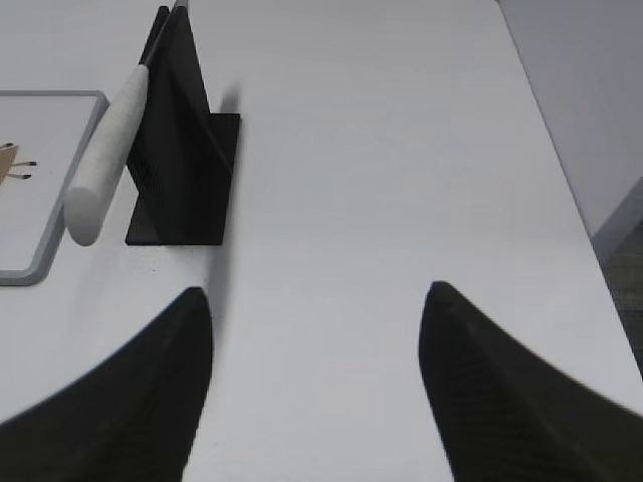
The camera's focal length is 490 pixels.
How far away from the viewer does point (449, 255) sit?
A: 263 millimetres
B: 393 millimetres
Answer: B: 393 millimetres
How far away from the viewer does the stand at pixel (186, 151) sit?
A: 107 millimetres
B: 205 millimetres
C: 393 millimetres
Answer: C: 393 millimetres
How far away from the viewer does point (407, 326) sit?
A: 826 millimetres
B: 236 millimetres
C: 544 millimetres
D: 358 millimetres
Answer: D: 358 millimetres
